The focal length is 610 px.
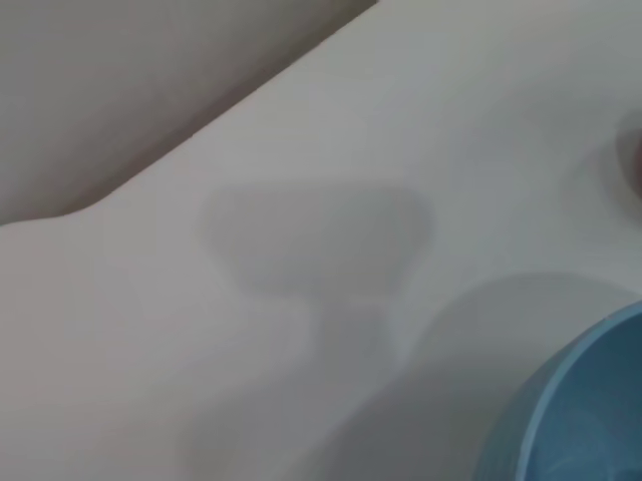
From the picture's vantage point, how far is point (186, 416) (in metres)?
0.264

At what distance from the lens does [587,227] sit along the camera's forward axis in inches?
10.87

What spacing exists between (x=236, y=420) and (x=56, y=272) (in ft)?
0.373

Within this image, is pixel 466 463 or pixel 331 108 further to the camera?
pixel 331 108

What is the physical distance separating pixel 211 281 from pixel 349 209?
0.073 meters

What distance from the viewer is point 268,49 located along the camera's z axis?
1.127ft

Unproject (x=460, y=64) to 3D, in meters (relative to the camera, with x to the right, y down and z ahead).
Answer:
(0.074, -0.091, 0.312)

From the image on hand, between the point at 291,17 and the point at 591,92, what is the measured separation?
16.0 centimetres

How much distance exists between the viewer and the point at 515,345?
26.1 cm

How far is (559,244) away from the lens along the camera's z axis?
27.5cm

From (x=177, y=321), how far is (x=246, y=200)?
0.066 metres

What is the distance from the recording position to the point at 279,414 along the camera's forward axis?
26.1 cm

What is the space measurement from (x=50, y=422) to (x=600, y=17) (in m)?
0.328

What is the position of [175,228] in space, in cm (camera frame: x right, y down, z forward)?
(-6.7, -0.7, 29.6)

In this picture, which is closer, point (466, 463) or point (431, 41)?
point (466, 463)

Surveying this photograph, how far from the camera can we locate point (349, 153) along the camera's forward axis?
0.988 ft

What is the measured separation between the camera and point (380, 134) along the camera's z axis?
0.303 meters

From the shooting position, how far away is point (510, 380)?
0.256 metres

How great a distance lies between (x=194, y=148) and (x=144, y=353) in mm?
105

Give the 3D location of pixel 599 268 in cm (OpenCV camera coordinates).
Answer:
(12.4, 1.1, 26.9)

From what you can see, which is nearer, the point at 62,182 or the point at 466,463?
the point at 466,463
